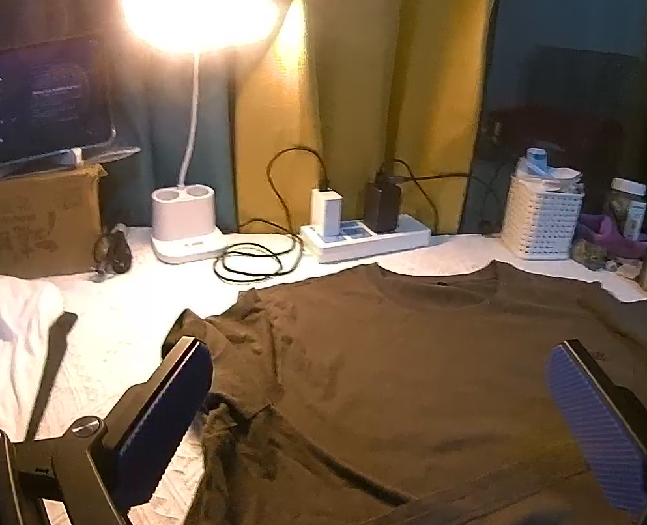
Pixel (309, 96) — depth? In centimeters, please. Round it. Answer: Roughly 49 cm.
Pixel (168, 377) — depth? In centimeters, please. Round it. Answer: Roughly 9 cm.
Pixel (279, 316) — depth? In centimeters, please. Round it. Answer: Roughly 41 cm.
Pixel (604, 280) — depth? In centimeters, please. Round it. Answer: Roughly 51 cm.
Pixel (73, 24) — depth? In centimeters, please. Round it. Answer: Roughly 41 cm.
Pixel (376, 158) — depth? In centimeters, please. Round it. Answer: Roughly 59 cm.
